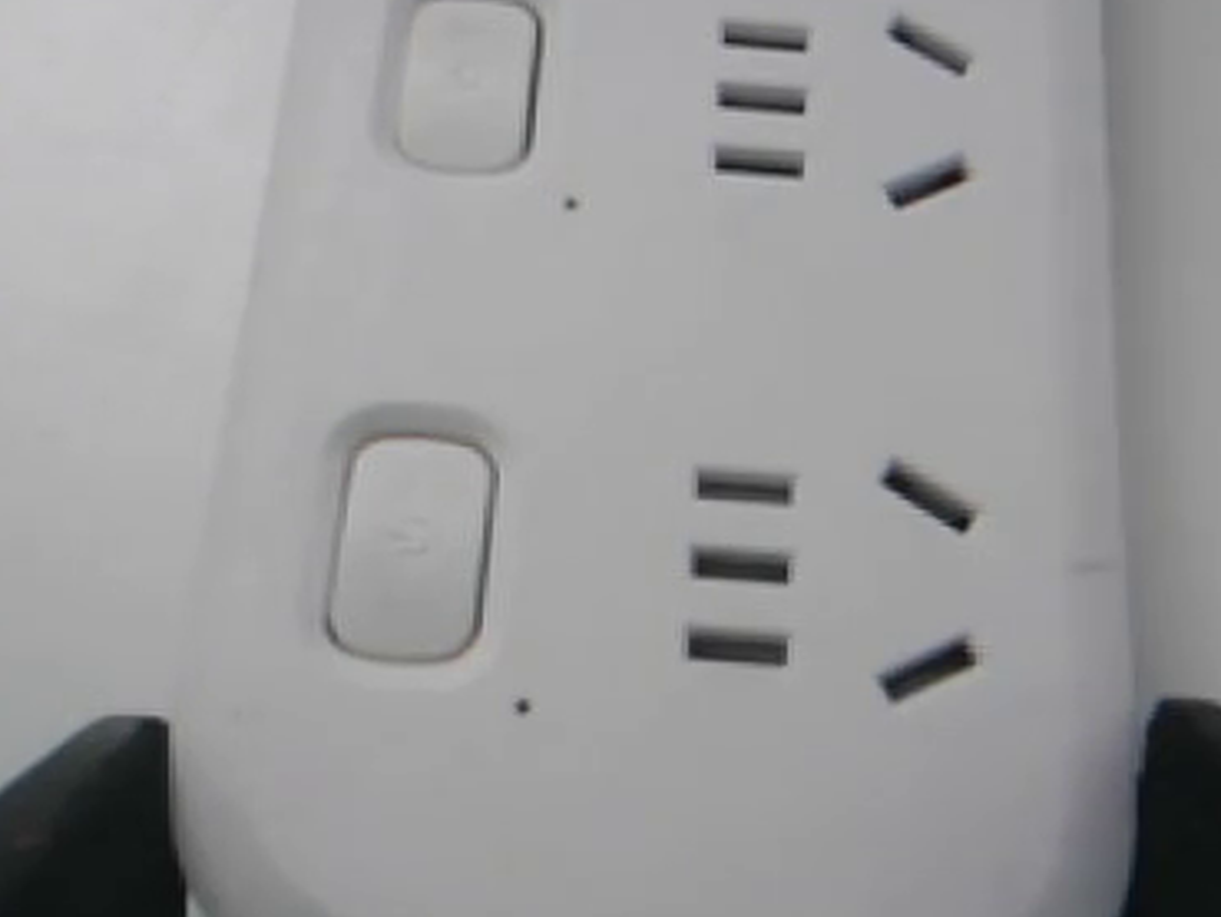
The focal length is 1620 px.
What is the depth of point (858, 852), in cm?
10.2
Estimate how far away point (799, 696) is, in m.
0.105
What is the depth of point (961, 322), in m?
0.115
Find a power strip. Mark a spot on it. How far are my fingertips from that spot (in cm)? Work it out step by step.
Where the fingertips would meet: pixel (661, 894), depth ≈ 12.0 cm
Power strip: pixel (663, 663), depth ≈ 10.5 cm
Ahead = object depth - fingertip depth = 10.5 - 12.0 = -1.5 cm
Right of the fingertips ≈ 0.0 cm
Down from the fingertips ≈ -1.9 cm
Total distance = sqrt(ahead^2 + right^2 + down^2) = sqrt((-1.5)^2 + 0.0^2 + (-1.9)^2) = 2.4 cm
